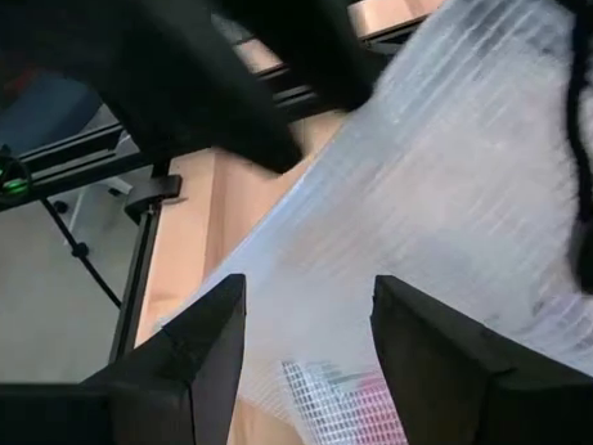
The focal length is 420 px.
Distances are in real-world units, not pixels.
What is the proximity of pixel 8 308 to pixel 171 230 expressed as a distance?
1778mm

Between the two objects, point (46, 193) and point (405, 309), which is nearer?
point (405, 309)

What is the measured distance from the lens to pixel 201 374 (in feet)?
0.197

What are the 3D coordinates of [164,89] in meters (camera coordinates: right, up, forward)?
(-0.024, 0.024, 0.073)

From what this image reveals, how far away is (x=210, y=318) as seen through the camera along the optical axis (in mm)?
76

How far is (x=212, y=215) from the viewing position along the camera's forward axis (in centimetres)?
36.0

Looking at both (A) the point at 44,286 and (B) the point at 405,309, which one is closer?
(B) the point at 405,309

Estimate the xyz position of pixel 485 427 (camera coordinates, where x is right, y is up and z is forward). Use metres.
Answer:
(0.027, -0.029, 0.060)

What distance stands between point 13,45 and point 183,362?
0.070m

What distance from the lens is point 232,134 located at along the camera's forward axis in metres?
0.076

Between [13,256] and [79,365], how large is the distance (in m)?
0.869

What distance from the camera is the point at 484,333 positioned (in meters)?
0.073

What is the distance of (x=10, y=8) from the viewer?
0.071 metres

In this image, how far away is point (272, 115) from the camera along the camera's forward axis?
0.071m

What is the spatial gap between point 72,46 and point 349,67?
54mm

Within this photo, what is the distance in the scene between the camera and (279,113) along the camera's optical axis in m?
0.072

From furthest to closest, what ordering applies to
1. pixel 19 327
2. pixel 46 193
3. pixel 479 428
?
pixel 19 327 → pixel 46 193 → pixel 479 428

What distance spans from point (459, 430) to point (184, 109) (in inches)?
2.80

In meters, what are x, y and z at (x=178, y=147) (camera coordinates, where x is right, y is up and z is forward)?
(-0.122, 0.077, 0.421)

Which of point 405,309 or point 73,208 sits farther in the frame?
point 73,208

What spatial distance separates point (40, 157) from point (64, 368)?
3.944ft

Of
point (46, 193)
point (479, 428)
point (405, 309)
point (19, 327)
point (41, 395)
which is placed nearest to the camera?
point (41, 395)

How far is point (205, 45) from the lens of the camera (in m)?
0.065
